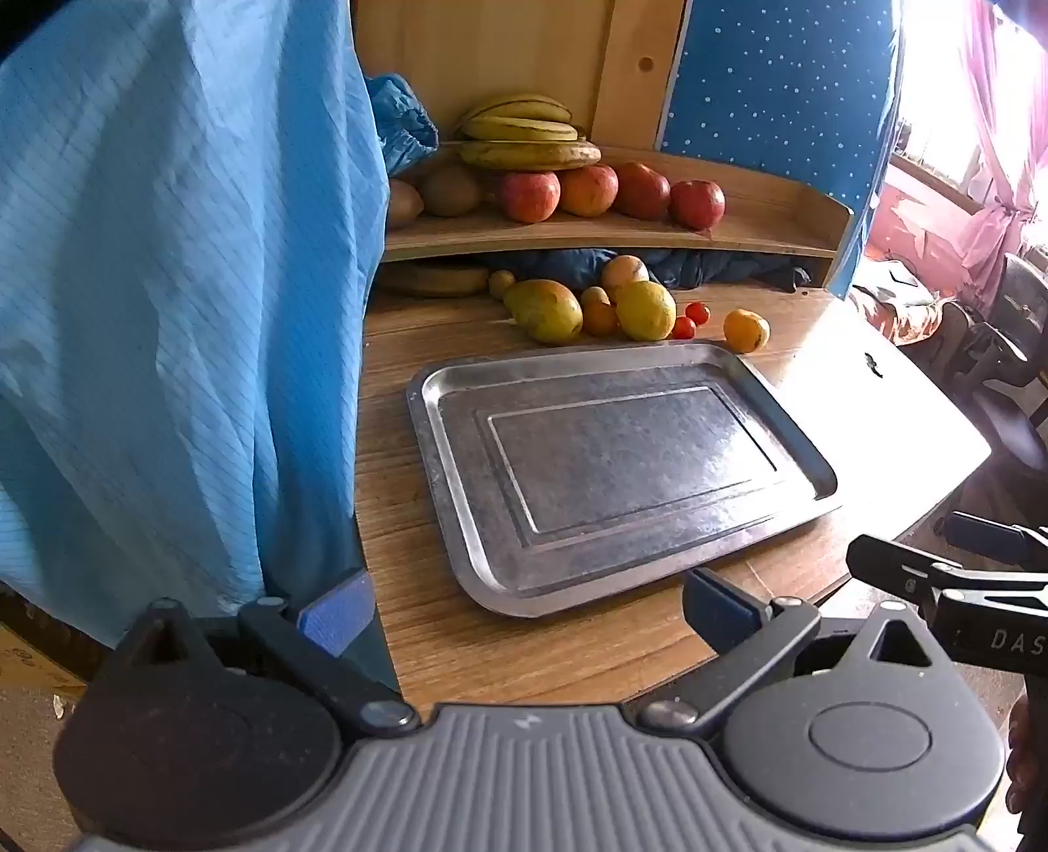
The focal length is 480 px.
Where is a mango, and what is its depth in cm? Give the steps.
Position in the image: (545, 310)
Opposite edges: (509, 312), (581, 312)
Apparent size = 581 − 509 = 72 px
Physical size ≈ 5.9 cm
Distance from the camera = focal length × physical size ÷ apparent size = 480 × 5.9 ÷ 72 = 39.3 cm
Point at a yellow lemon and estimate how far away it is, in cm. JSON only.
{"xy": [646, 310], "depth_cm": 39.0}
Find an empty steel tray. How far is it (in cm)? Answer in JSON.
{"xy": [459, 472], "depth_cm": 29.7}
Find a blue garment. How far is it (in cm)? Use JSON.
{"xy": [171, 295], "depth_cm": 14.3}
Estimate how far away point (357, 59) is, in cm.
28.8
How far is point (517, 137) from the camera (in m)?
0.375
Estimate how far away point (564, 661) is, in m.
0.224
